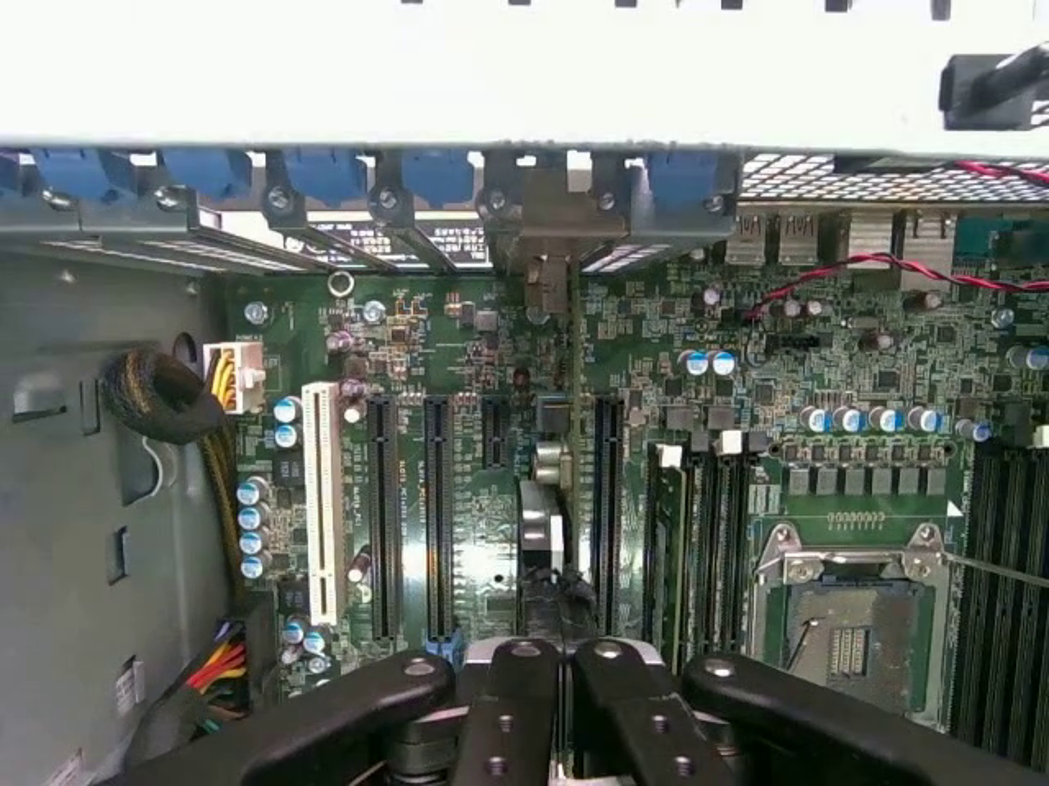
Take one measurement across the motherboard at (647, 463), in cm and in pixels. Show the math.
Real size ≈ 27.4 cm
Edges: (239, 443), (972, 479)
Size in pixels = √((972 - 239)² + (479 - 443)²) = 734 px
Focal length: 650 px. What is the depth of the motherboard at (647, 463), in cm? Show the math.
Depth = focal length · real size / size in pixels = 650 · 27.4 / 734 = 24.3 cm
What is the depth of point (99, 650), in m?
0.171
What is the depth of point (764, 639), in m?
0.246
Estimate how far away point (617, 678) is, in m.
0.100
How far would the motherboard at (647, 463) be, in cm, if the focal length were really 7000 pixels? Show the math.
Depth = focal length · real size / size in pixels = 7000 · 27.4 / 734 = 261.3 cm
